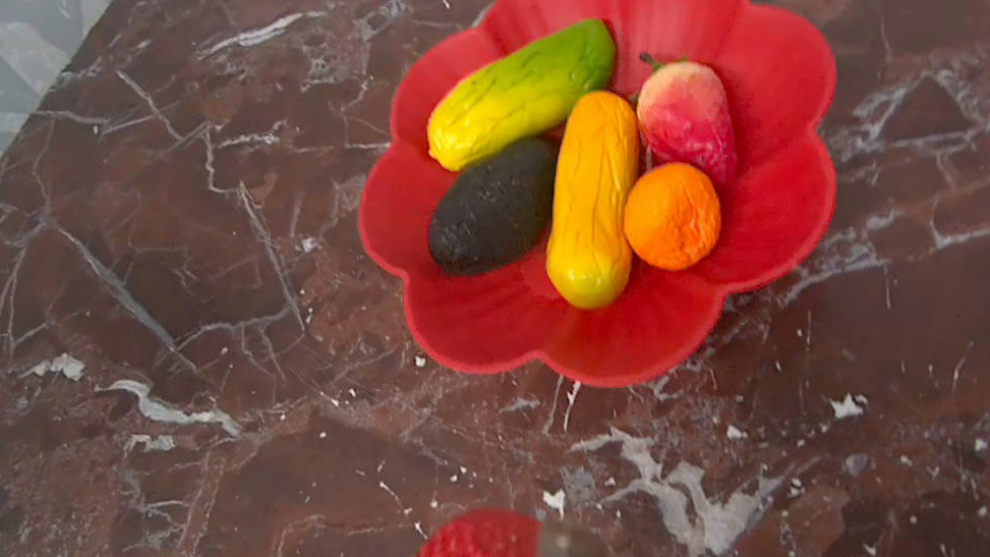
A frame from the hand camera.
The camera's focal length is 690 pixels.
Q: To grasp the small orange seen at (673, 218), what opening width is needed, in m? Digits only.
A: 0.046
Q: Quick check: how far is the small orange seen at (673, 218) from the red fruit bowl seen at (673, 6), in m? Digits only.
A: 0.140
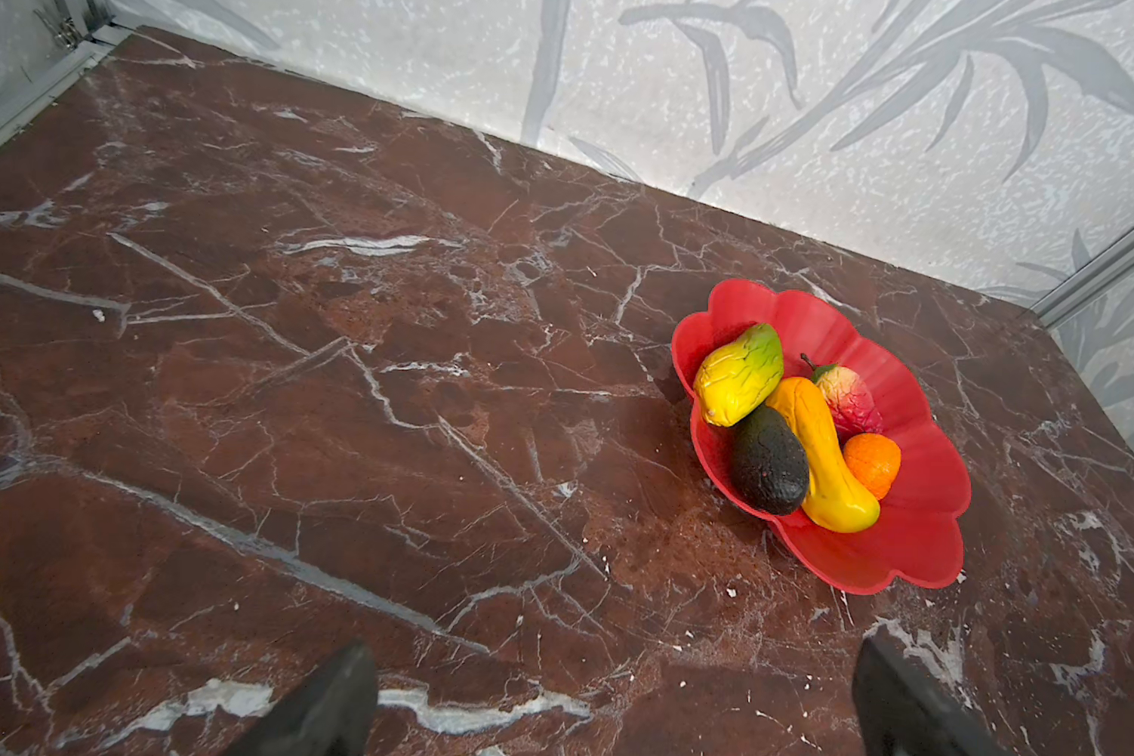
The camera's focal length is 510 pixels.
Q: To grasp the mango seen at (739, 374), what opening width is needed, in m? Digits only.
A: 0.048
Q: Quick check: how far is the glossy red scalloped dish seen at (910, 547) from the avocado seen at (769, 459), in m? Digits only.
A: 0.126
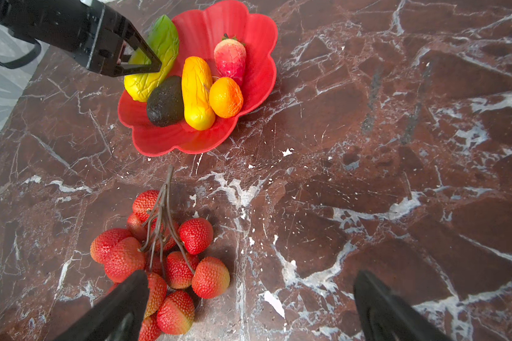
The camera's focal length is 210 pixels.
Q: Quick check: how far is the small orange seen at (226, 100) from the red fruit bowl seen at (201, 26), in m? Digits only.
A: 0.166
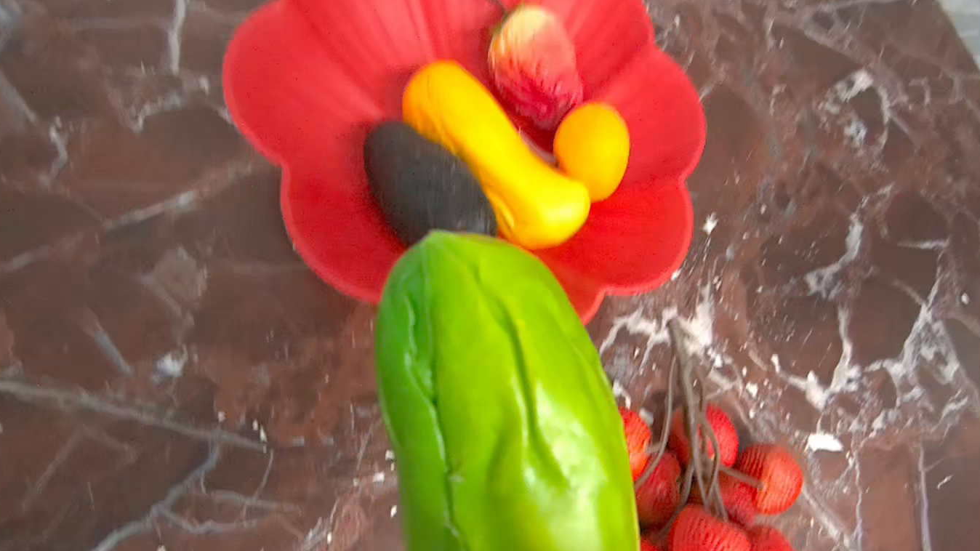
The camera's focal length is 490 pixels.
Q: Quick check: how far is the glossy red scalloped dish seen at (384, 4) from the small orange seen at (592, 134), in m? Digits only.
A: 0.142
